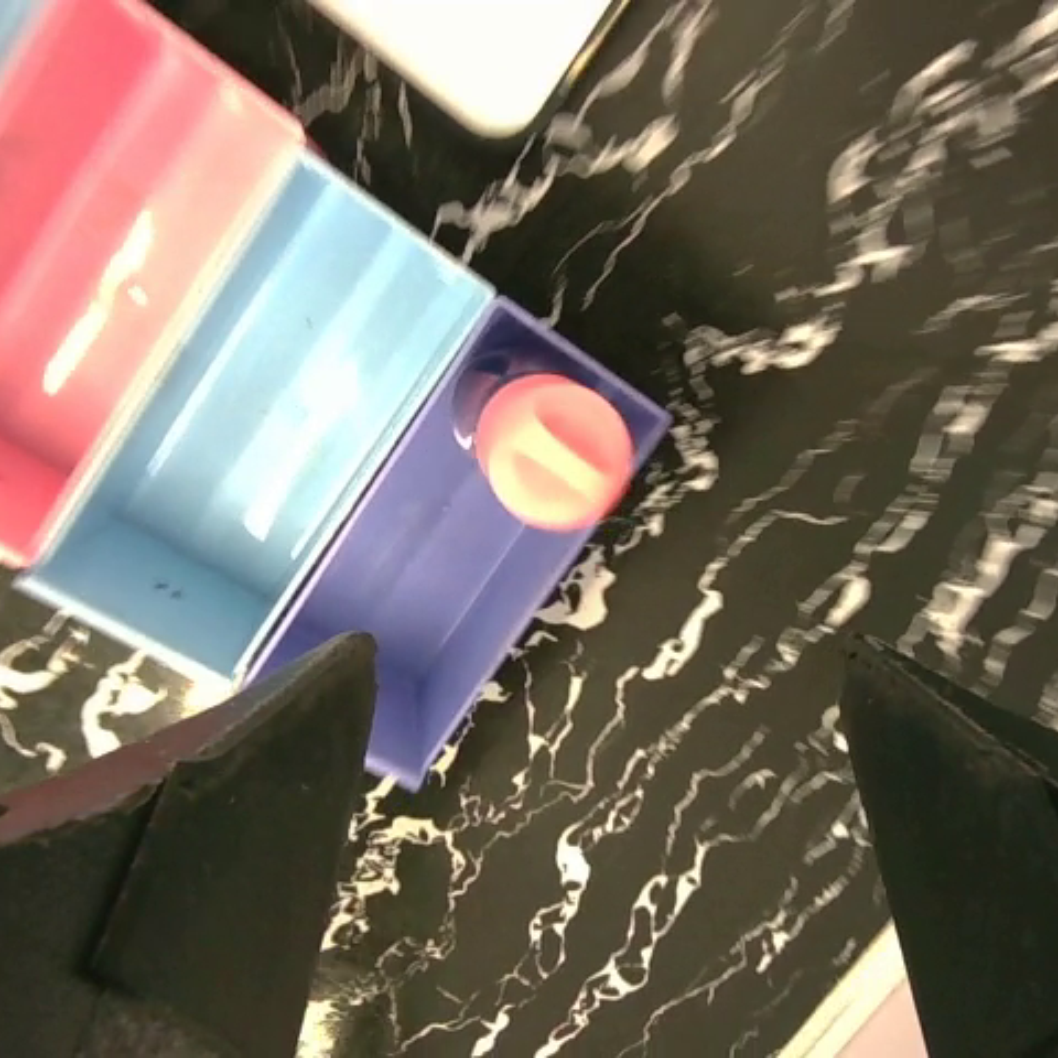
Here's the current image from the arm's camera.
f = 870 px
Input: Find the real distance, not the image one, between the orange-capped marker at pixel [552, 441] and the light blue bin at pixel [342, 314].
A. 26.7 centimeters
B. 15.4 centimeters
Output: B
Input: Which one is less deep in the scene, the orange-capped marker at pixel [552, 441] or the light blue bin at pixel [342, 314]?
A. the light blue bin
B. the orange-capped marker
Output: B
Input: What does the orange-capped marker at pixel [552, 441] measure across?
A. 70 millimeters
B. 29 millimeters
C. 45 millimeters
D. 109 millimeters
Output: C
